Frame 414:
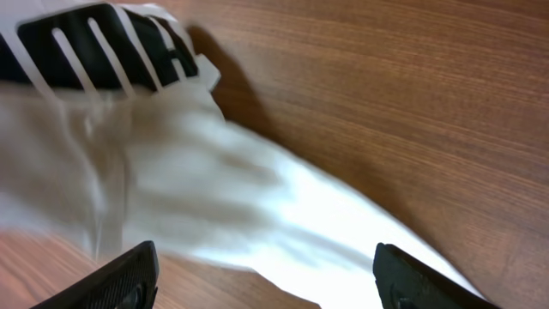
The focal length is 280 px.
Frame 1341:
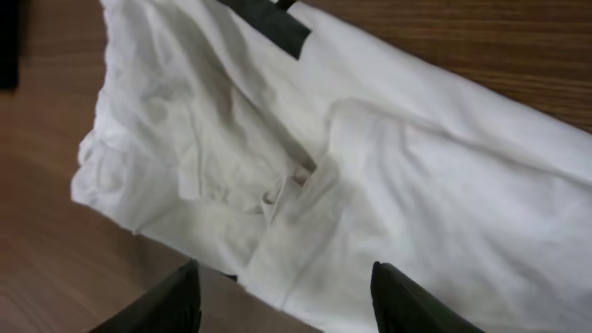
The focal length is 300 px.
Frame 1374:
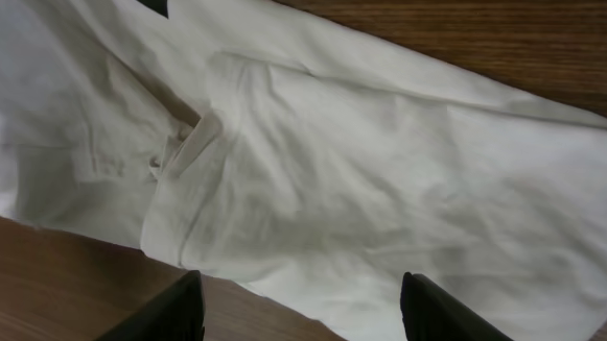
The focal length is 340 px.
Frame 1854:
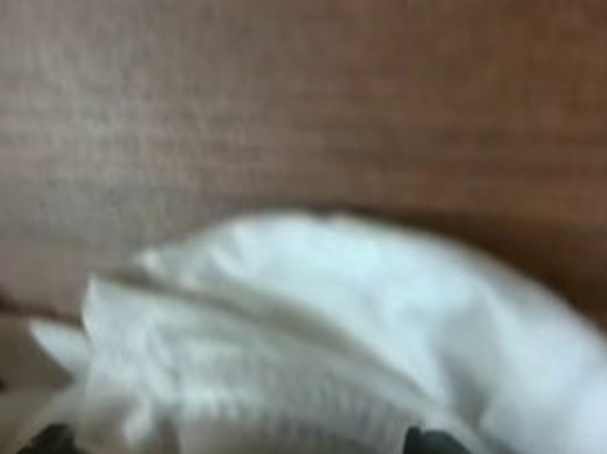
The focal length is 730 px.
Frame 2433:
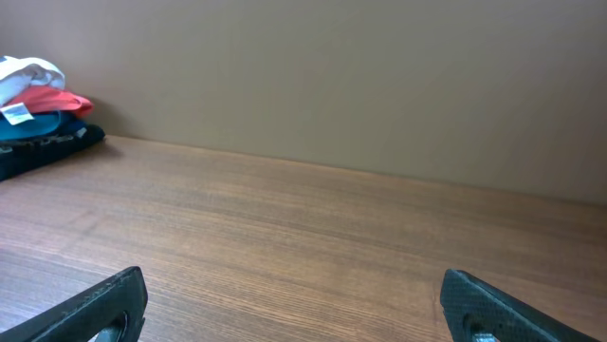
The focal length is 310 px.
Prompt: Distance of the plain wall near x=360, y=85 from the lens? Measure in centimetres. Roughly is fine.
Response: Roughly 55 cm.

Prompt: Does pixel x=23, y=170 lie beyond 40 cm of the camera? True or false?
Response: True.

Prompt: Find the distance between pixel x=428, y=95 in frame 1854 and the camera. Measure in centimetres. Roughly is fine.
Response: Roughly 12 cm.

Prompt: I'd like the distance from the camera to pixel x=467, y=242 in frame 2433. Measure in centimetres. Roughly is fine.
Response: Roughly 42 cm.

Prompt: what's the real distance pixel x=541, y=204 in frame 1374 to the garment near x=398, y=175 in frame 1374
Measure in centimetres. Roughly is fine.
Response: Roughly 7 cm.

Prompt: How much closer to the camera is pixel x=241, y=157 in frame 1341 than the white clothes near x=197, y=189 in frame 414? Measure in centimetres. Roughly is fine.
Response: 8 cm.

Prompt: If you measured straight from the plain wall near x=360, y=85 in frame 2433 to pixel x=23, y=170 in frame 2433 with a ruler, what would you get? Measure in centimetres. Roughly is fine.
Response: Roughly 63 cm.

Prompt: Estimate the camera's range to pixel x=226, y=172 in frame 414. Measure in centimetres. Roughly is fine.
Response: Roughly 30 cm.

